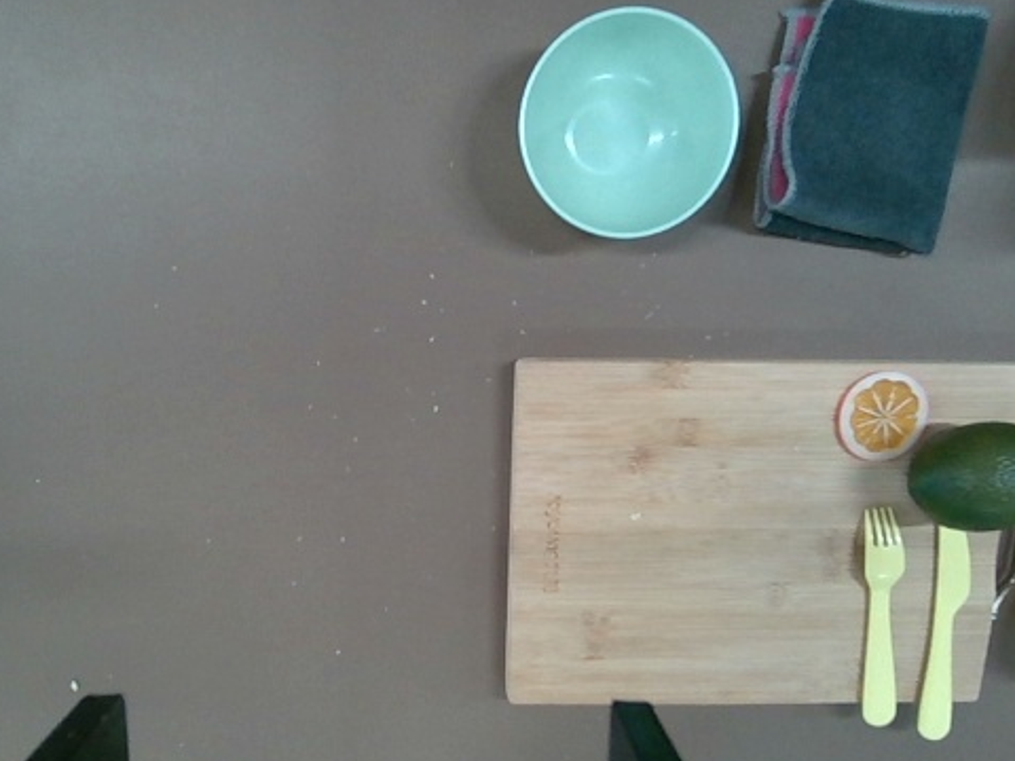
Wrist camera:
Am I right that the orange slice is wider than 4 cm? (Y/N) Y
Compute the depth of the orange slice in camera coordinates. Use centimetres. 51.0 cm
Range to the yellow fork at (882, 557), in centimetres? 52.6 cm
